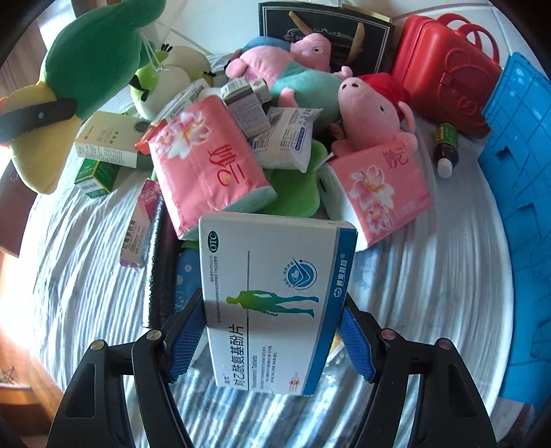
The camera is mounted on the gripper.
estimated depth of the spot at pixel (436, 136) (metres)	0.297
range to the spot at pixel (386, 356) (metres)	0.060
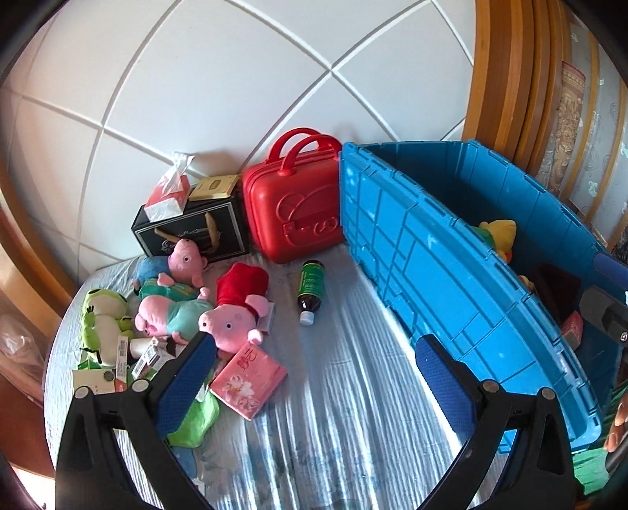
estimated depth of the spot at pixel (437, 367) (metres)	0.086
range to the spot at pixel (130, 215) (metres)	0.558
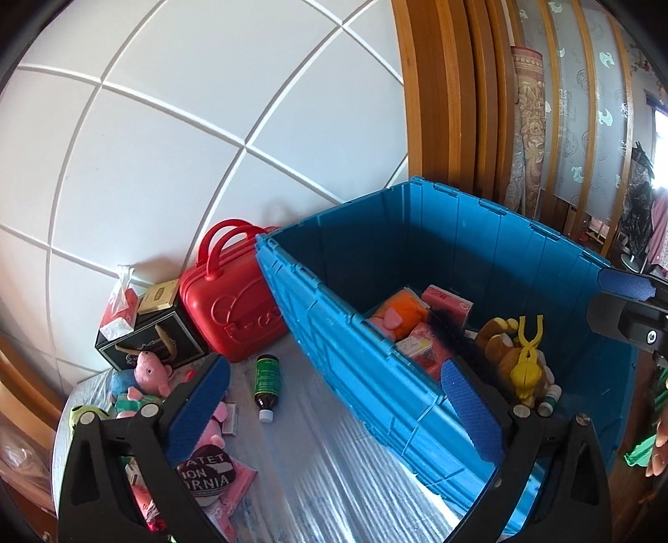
estimated depth of the spot at pixel (490, 325) (metres)	0.402
range to the spot at pixel (352, 248) (metres)	0.545
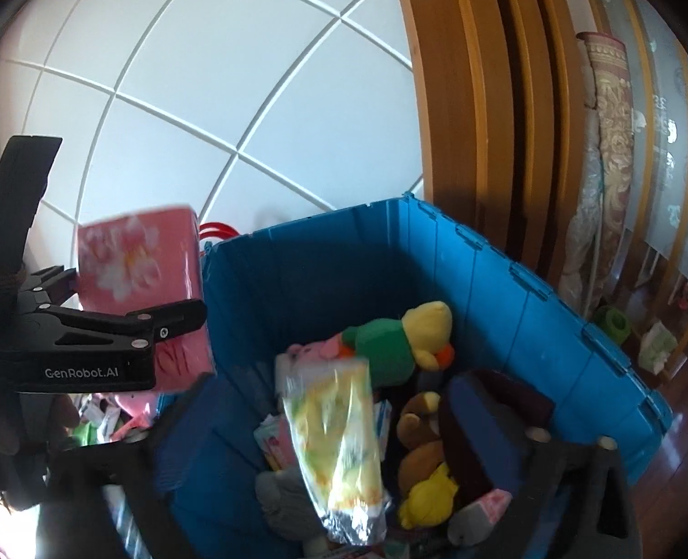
estimated depth of the spot at pixel (475, 303) (metres)	0.368
range to the spot at pixel (415, 161) (metres)	0.666
